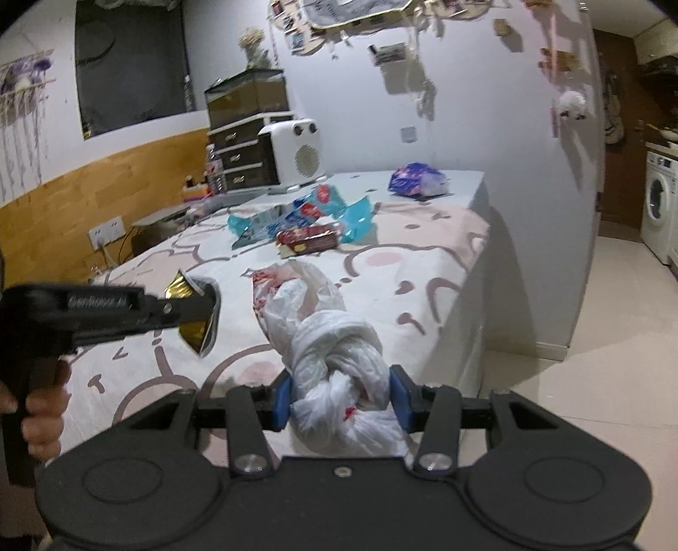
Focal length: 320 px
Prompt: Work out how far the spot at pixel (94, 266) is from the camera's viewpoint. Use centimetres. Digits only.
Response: 98.6

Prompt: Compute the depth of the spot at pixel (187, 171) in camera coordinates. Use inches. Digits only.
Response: 51.8

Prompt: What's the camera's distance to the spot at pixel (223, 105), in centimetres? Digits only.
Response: 104.9

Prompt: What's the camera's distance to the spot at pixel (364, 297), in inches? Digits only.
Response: 12.9

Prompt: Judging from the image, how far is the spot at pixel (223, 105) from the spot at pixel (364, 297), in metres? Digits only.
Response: 1.178

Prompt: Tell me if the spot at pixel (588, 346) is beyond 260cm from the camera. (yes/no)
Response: No

